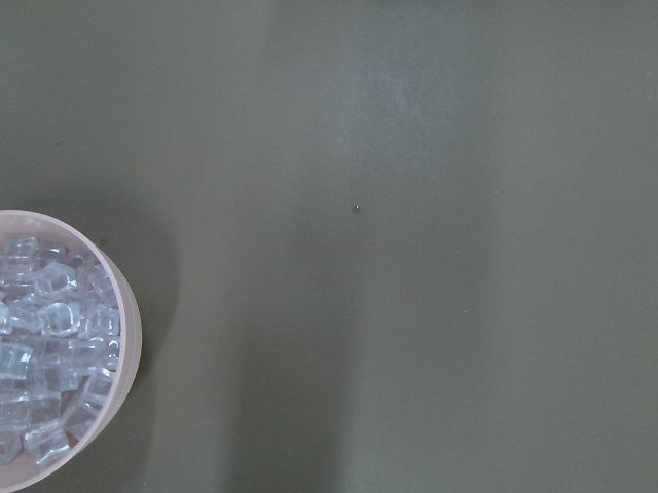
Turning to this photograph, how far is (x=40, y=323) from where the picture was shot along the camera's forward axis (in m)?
0.368

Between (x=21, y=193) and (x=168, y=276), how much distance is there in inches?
6.85

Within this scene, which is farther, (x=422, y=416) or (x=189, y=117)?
(x=189, y=117)

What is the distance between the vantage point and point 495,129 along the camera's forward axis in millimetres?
436

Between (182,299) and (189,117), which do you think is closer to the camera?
(182,299)

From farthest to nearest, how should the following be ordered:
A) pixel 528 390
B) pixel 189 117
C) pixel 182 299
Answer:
1. pixel 189 117
2. pixel 182 299
3. pixel 528 390

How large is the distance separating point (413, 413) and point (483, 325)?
0.310 ft

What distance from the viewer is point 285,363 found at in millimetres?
410

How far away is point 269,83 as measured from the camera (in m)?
0.462

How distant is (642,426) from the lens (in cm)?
37.9

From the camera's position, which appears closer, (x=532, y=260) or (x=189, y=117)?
(x=532, y=260)

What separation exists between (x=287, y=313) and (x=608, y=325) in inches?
10.64

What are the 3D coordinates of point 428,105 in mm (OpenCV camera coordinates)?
(92, -131, 445)

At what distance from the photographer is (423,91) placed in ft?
1.471

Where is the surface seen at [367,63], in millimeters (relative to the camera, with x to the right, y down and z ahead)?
(36, -176, 459)

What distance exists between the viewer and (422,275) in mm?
415

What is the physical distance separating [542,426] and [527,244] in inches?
5.91

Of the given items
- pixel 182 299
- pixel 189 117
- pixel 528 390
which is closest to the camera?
pixel 528 390

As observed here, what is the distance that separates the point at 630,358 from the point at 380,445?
8.54 inches

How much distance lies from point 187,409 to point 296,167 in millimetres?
235

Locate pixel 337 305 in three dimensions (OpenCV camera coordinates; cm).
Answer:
(0.7, 5.3, 41.6)

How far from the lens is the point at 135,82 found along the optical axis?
0.474 meters

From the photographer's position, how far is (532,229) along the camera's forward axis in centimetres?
41.5
